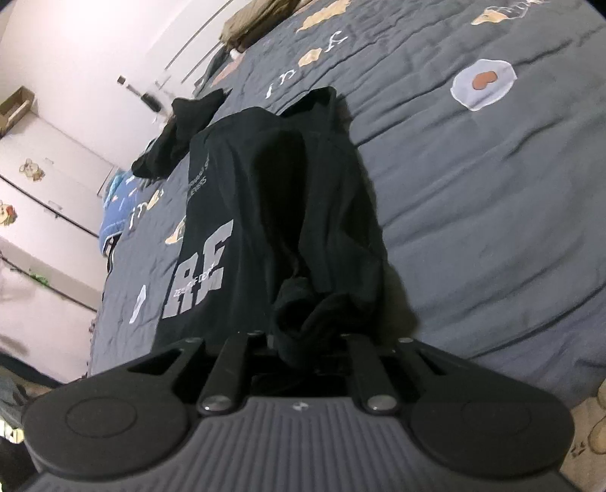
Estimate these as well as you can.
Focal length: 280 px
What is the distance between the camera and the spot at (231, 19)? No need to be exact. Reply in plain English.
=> I'd say 107 centimetres.
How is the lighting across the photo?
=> The white wall and cupboards at the upper left are bright, while the gripper and dark fabric are dimmer.
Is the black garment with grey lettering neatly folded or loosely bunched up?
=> loosely bunched up
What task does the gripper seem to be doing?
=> handling clothes on a bed
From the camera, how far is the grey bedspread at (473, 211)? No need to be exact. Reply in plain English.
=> About 14 centimetres from the camera.
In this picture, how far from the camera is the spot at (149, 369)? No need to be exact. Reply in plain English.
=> Around 7 centimetres.
